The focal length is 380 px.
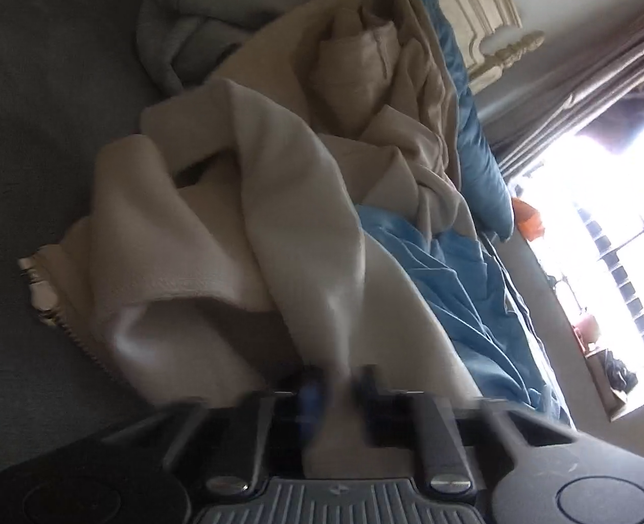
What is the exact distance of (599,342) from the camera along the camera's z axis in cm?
172.2

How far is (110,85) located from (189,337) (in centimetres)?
18.5

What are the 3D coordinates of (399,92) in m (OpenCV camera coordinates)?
(0.068, -0.153, 0.318)

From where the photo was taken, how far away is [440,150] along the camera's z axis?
1.064 feet

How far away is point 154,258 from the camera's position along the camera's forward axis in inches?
4.85

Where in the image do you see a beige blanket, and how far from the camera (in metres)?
(384, 86), 0.304 metres

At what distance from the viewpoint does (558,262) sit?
219.6 cm

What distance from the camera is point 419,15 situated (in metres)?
0.33

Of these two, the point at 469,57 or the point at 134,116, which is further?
the point at 469,57

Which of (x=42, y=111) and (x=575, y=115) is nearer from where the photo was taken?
(x=42, y=111)

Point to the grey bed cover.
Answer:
(10,112)

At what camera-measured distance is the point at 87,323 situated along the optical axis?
0.12 metres

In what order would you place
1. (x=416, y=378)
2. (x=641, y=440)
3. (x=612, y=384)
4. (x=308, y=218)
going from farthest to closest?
(x=612, y=384) → (x=641, y=440) → (x=308, y=218) → (x=416, y=378)

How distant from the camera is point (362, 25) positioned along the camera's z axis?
30.7 centimetres

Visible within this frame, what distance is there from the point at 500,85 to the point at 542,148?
1.264 feet

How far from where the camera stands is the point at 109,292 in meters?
0.11

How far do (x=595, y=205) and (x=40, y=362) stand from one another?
2747 millimetres

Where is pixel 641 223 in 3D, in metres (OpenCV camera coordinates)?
(2.036, -0.287, 1.820)

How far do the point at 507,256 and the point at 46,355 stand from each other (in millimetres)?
2017
